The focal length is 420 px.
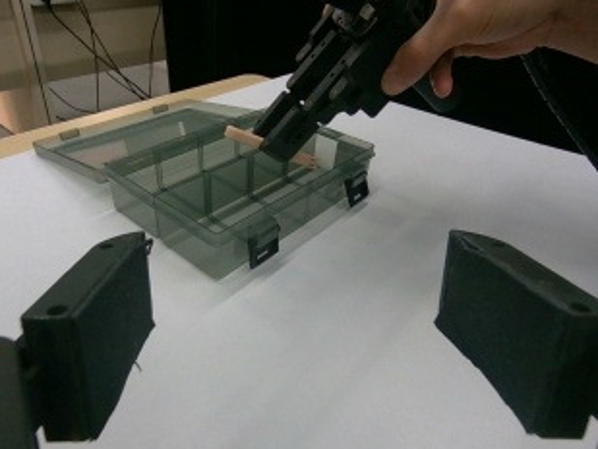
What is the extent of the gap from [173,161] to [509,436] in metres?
0.307

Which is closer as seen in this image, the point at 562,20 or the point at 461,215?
the point at 562,20

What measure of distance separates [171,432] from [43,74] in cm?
162.2

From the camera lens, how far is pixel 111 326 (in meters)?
0.075

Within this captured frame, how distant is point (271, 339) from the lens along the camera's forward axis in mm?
246

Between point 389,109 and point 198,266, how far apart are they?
1.387 ft

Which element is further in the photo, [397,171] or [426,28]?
[397,171]

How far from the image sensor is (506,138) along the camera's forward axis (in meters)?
0.561

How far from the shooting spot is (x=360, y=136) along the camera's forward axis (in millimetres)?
517

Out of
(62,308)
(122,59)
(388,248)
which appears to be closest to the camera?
(62,308)

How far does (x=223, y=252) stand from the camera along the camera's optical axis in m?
0.267

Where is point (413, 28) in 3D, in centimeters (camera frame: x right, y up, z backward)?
(6.5, 11.3, -24.6)

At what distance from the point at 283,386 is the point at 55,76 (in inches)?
65.31

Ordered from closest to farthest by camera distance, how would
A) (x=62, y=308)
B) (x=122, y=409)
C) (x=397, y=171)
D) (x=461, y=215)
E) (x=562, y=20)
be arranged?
(x=62, y=308) → (x=122, y=409) → (x=562, y=20) → (x=461, y=215) → (x=397, y=171)

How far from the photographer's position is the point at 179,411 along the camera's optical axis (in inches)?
7.94

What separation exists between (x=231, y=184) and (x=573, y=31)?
0.249 meters

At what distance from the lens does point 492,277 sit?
0.086 m

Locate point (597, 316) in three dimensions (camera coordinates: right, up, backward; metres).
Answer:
(0.045, -0.014, -0.068)

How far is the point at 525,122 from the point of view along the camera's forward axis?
84.7 centimetres

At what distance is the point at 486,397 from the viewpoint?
0.761 feet

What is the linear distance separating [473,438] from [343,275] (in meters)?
0.124

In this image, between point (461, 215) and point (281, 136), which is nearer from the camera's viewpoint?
point (281, 136)

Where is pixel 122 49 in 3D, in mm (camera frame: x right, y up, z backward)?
(-714, 710, -1642)
